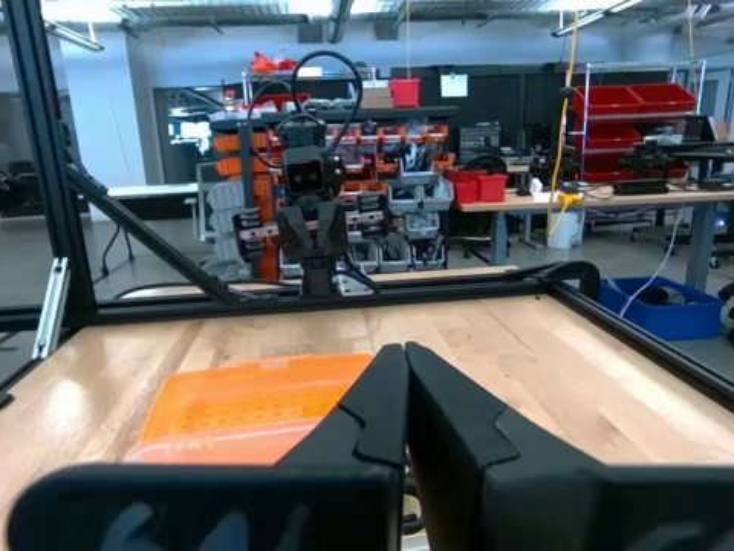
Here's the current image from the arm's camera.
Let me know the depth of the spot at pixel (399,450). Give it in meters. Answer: Approximately 0.062 meters.
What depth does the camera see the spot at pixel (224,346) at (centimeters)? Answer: The depth is 63.2 centimeters.
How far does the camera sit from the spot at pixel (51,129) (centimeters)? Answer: Somewhere near 65.0 centimeters.
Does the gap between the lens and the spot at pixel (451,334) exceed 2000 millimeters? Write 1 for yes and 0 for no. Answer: 0
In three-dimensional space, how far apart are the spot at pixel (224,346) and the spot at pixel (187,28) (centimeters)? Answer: 487.3 centimeters or so.
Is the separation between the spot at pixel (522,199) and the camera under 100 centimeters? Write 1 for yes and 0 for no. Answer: 0
